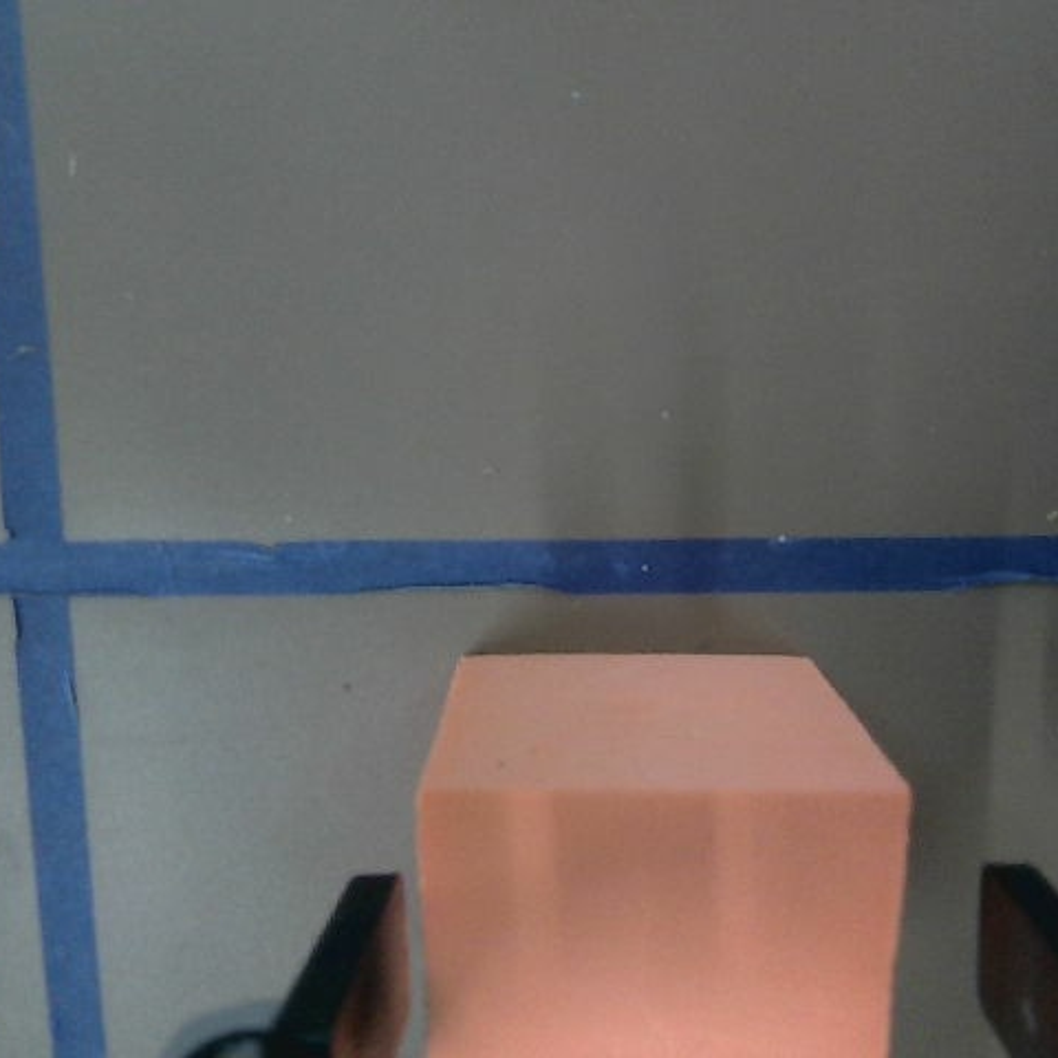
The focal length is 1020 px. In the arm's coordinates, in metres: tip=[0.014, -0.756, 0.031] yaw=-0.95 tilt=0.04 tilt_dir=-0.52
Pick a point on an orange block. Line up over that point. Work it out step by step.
Orange block: pixel (662, 836)
Spot straight below the gripper: (686, 901)
Offset right in the picture: about -0.005 m
Offset up in the picture: about 0.023 m
Picture right, in the arm's axes = (cos(yaw), sin(yaw)) = (cos(-0.95), sin(-0.95)) = (0.582, -0.813)
Picture up, in the arm's axes = (-sin(yaw), cos(yaw)) = (0.813, 0.582)
Move = offset right * picture right + offset up * picture up = -0.005 * (0.582, -0.813) + 0.023 * (0.813, 0.582) = (0.016, 0.017) m
New position = tip + move = (0.014, -0.756) + (0.016, 0.017) = (0.030, -0.739) m
Distance to move = sqrt(0.016^2 + 0.017^2) = 0.023 m
Lined up before moving (within 0.02 m)? 0.023 >= 0.02, so no
